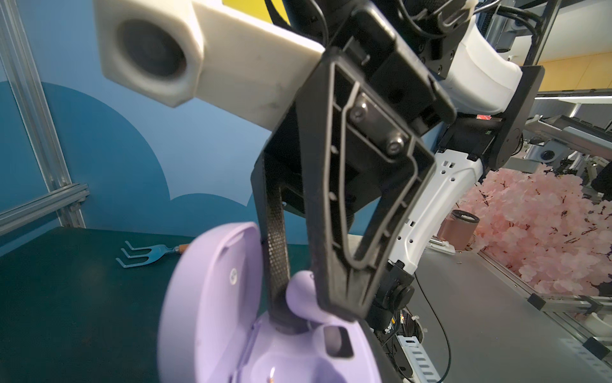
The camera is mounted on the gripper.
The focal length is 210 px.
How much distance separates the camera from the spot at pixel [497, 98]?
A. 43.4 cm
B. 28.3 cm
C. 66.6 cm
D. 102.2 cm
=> B. 28.3 cm
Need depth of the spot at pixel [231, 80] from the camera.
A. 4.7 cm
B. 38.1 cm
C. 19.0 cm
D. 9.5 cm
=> D. 9.5 cm
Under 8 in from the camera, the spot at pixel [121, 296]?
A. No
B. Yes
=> A. No
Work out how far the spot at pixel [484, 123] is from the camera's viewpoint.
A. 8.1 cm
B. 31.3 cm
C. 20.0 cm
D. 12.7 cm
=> B. 31.3 cm
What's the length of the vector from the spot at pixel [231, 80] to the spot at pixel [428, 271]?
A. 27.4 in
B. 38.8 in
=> A. 27.4 in
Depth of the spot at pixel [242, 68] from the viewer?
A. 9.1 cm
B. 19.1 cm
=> A. 9.1 cm
